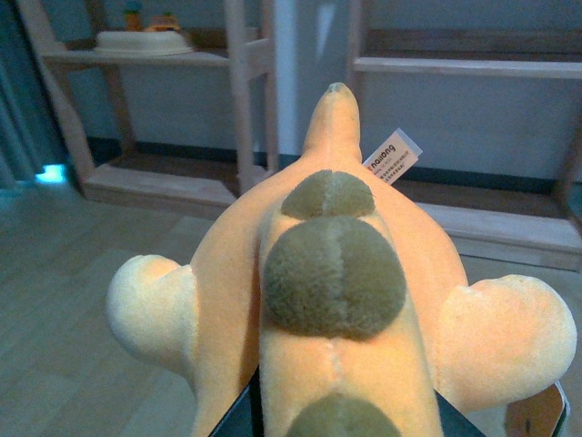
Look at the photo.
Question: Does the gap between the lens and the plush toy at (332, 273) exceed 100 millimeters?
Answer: no

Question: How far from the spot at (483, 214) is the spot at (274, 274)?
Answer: Roughly 1083 millimeters.

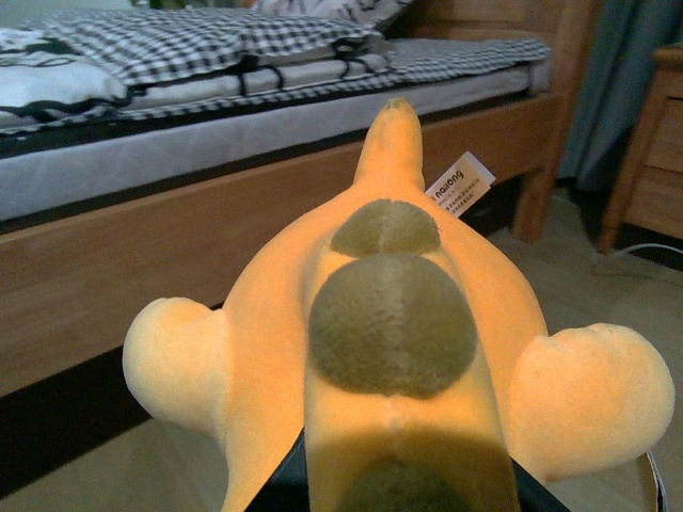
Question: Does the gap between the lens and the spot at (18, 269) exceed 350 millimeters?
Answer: yes

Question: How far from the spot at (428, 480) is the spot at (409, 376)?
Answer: Roughly 14 millimeters.

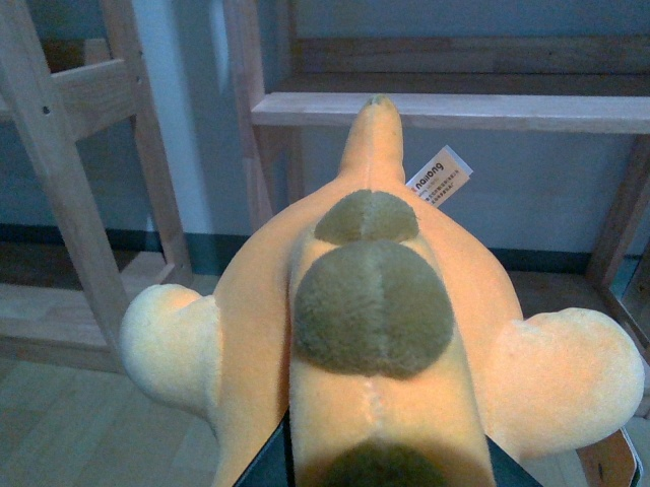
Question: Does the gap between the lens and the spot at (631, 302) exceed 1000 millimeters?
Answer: no

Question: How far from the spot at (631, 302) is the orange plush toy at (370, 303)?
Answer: Roughly 876 millimeters.

